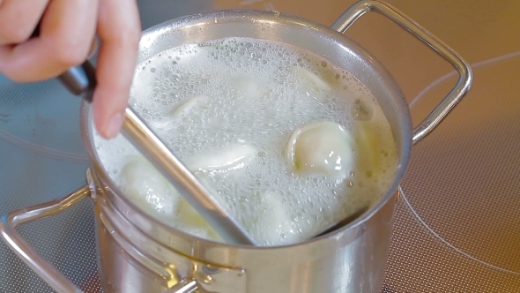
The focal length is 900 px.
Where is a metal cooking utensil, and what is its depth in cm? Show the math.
Position in the image: (160, 158)
Opposite edges: (33, 33), (254, 244)
Apparent size = sqrt((254 - 33)^2 + (244 - 33)^2) = 306 px
Real size ≈ 16.1 cm
Distance from the camera = focal length * real size / apparent size = 900 * 16.1 / 306 = 47.4 cm
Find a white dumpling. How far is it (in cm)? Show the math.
Position in the image: (222, 158)
Opposite edges: (186, 165), (256, 150)
Apparent size = sqrt((256 - 186)^2 + (165 - 150)^2) = 72 px
Real size ≈ 4.4 cm
Distance from the camera = focal length * real size / apparent size = 900 * 4.4 / 72 = 55.0 cm
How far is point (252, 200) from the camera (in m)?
0.536
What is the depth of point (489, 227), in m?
0.677
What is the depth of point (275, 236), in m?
0.519
